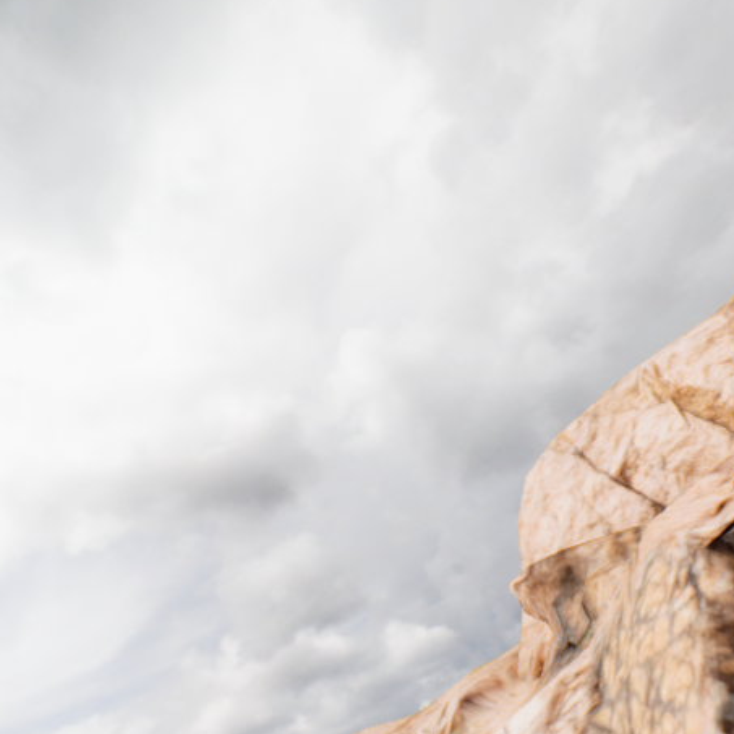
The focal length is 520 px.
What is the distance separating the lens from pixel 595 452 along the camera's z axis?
129ft

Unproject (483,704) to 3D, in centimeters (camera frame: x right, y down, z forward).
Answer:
(768, 2280, 3423)

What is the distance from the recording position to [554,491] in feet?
134

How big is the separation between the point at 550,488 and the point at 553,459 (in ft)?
8.92

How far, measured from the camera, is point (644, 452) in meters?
35.4

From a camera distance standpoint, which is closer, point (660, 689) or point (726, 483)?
point (660, 689)

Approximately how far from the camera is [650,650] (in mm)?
13413

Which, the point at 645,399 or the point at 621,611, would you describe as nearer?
the point at 621,611

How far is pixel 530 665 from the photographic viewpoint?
3522 centimetres

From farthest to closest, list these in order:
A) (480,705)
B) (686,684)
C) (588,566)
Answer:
(480,705) → (588,566) → (686,684)

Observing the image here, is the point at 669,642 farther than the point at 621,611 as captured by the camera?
No

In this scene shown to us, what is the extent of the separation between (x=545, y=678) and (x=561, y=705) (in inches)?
704

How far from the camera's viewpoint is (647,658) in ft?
44.1

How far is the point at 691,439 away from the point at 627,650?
21.2 meters

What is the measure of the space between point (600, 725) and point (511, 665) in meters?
25.5

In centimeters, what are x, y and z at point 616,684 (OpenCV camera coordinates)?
(687, 895, 1469)

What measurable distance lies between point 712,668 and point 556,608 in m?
24.0

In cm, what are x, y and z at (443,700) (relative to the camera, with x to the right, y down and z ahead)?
(663, 3001, 4513)

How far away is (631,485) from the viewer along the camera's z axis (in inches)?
1393

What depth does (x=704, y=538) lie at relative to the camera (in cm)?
1366

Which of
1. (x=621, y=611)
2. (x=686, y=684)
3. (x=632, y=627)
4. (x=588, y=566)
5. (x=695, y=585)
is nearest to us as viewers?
(x=686, y=684)

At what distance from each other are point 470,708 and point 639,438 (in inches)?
835

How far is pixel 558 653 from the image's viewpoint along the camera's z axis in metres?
32.1
